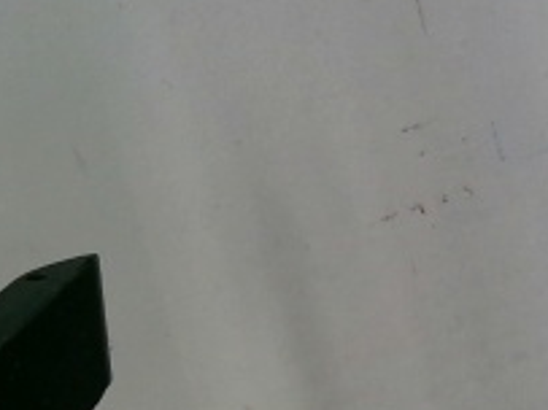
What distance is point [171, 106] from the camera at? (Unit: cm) 20.0 cm
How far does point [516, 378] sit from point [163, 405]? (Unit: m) 0.125 m
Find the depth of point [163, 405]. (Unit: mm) 201 mm
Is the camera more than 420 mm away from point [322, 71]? no
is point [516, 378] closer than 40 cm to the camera yes
